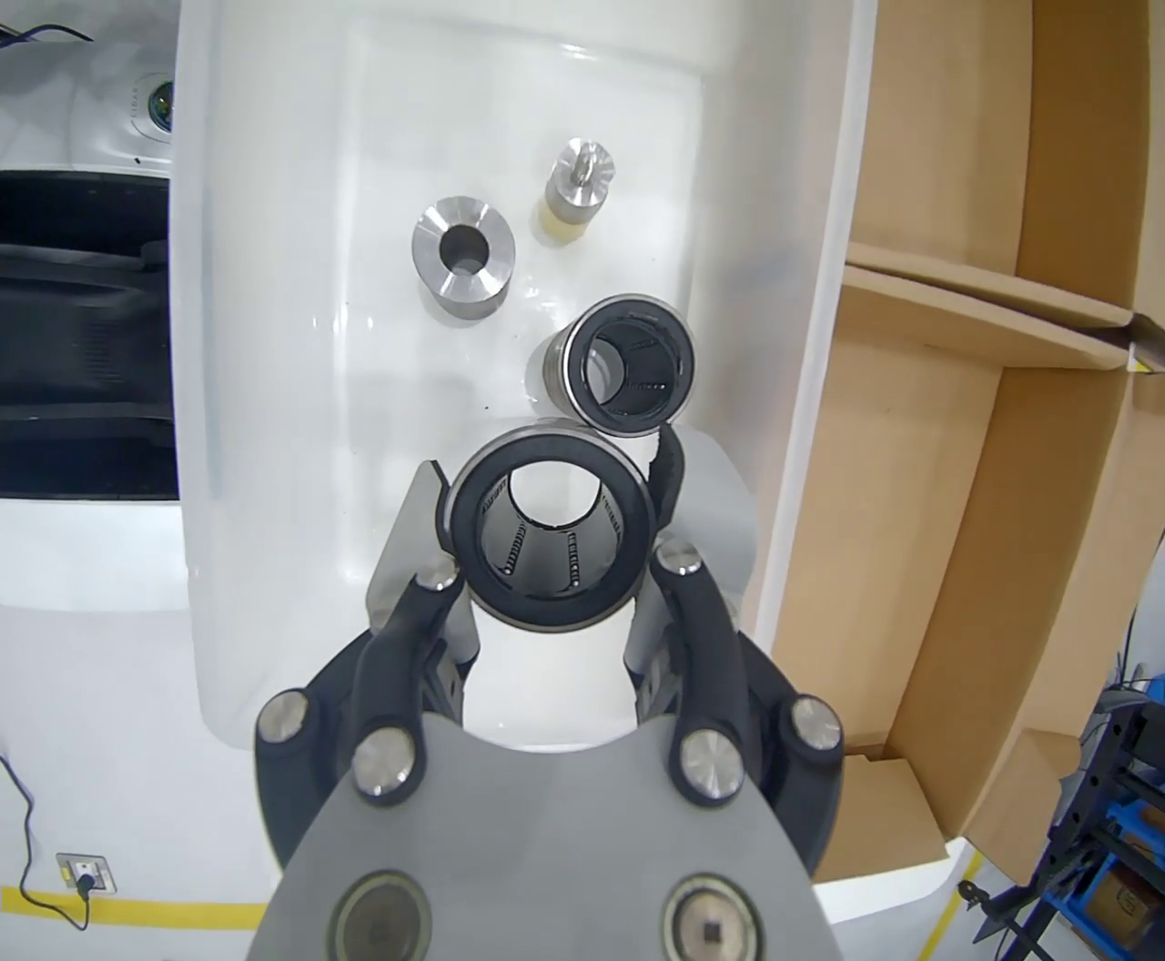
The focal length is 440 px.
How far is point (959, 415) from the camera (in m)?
0.27
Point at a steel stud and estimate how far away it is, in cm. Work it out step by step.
Pixel: (580, 187)
Edge pixels: (551, 171), (607, 193)
Span in the image = √((607 − 551)² + (193 − 171)²) = 60 px
Real span ≈ 2.3 cm
Depth = focal length × real span ÷ span in the image = 440 × 2.3 ÷ 60 = 16.9 cm
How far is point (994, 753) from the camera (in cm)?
25.1
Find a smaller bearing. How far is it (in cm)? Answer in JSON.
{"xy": [629, 373], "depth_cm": 20.1}
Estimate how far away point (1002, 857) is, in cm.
24.9
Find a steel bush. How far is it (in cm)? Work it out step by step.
Pixel: (463, 256)
Edge pixels: (421, 279), (512, 233)
Span in the image = √((512 − 421)² + (279 − 233)²) = 102 px
Real span ≈ 3.7 cm
Depth = focal length × real span ÷ span in the image = 440 × 3.7 ÷ 102 = 16.0 cm
